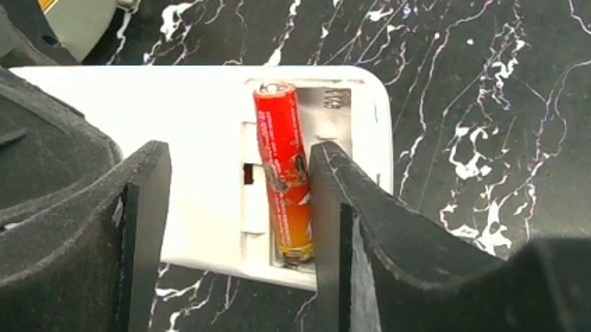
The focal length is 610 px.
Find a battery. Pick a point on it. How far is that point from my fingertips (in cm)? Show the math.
Where the fingertips would meet: at (236, 154), depth: about 14.9 cm
Battery: at (278, 117), depth: about 13.9 cm
Ahead = object depth - fingertip depth = 13.9 - 14.9 = -1.0 cm
Right of the fingertips: about 1.0 cm
Down from the fingertips: about -1.0 cm
Straight-line distance = sqrt(ahead^2 + right^2 + down^2) = sqrt((-1.0)^2 + 1.0^2 + (-1.0)^2) = 1.7 cm
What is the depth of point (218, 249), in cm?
15.2
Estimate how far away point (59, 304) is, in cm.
7.0
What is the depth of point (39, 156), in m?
0.175
